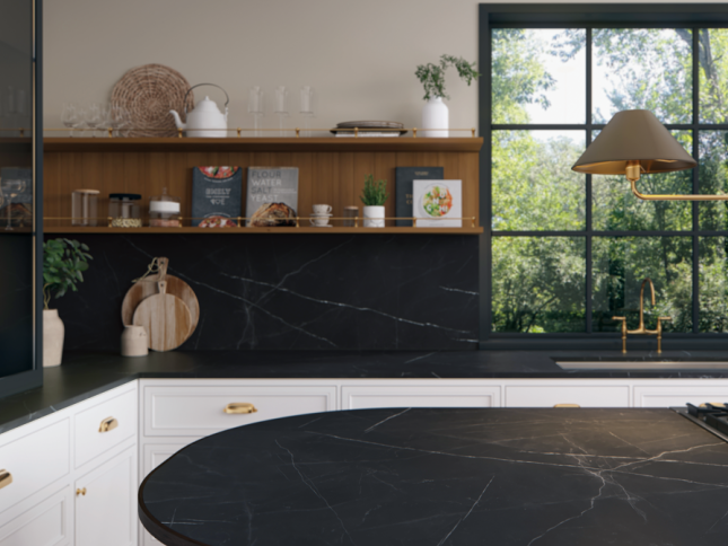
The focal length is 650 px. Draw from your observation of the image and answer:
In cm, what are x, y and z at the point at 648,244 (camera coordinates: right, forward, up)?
(149, 331, 15)

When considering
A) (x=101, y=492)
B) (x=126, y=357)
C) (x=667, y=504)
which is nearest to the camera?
(x=667, y=504)

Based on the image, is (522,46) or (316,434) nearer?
(316,434)

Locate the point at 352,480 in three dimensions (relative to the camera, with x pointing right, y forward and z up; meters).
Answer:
(-0.02, 1.25, -0.39)

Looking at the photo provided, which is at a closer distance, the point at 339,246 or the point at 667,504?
the point at 667,504

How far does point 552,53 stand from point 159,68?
201 centimetres

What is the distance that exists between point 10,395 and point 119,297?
115 cm

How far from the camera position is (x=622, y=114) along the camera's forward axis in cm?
144

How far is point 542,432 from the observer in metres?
1.55

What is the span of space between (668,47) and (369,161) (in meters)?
1.68

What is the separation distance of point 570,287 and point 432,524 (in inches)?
101

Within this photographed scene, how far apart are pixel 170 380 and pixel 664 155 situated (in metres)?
2.07

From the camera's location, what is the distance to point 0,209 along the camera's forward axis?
228 cm

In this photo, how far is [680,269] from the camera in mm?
3293

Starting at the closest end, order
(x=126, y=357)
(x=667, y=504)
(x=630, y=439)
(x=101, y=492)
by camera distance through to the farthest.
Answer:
(x=667, y=504), (x=630, y=439), (x=101, y=492), (x=126, y=357)

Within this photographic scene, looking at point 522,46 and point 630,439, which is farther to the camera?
point 522,46

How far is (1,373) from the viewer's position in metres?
2.28

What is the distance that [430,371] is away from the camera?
266 centimetres

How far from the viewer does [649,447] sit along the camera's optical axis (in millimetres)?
1403

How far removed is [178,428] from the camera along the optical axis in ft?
8.83

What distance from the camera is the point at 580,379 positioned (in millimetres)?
2564

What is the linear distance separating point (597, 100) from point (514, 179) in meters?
0.60

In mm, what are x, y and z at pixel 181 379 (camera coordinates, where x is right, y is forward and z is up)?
(-719, 2692, -423)
